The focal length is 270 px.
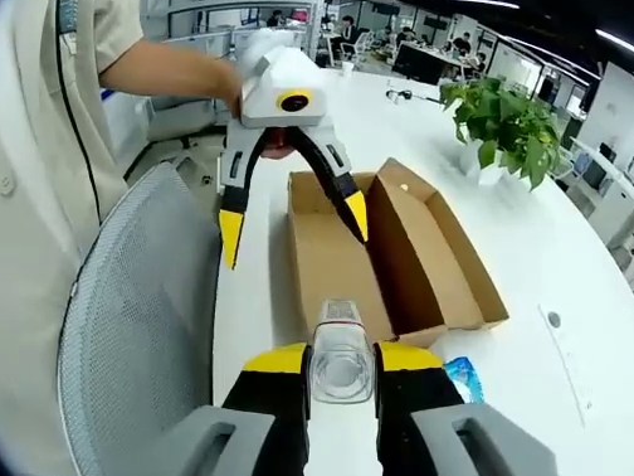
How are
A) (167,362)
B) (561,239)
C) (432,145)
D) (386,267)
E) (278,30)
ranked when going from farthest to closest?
(432,145)
(561,239)
(386,267)
(167,362)
(278,30)

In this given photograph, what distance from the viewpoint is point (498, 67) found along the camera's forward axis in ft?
13.485

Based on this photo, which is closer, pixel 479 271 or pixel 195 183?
pixel 479 271

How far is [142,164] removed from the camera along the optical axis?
183.1 cm

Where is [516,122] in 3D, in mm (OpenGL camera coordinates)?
(461, 269, -446)

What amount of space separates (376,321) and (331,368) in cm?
26.9

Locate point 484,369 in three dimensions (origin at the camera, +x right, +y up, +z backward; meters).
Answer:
(0.242, -0.199, -0.299)

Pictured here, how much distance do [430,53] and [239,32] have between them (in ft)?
6.774

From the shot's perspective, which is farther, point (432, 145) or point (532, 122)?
point (432, 145)

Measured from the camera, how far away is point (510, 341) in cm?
32.6

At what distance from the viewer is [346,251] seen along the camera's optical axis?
43.5 cm

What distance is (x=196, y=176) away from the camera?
1.743 meters

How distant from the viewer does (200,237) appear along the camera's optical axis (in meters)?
0.395

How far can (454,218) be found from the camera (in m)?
0.449

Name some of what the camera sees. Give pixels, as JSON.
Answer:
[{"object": "mesh chair", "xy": [140, 321]}]

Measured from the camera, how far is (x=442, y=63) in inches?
87.85

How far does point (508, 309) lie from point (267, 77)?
0.494m

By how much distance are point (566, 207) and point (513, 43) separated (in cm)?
623.2
